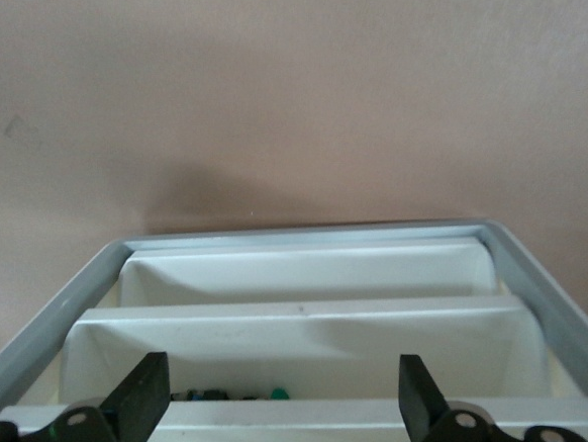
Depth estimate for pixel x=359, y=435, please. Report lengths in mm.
154

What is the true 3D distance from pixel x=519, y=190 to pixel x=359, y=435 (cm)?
19.9

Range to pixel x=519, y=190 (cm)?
26.2

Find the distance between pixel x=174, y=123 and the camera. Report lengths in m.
0.269

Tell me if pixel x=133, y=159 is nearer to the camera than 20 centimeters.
no

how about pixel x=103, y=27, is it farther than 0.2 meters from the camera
yes

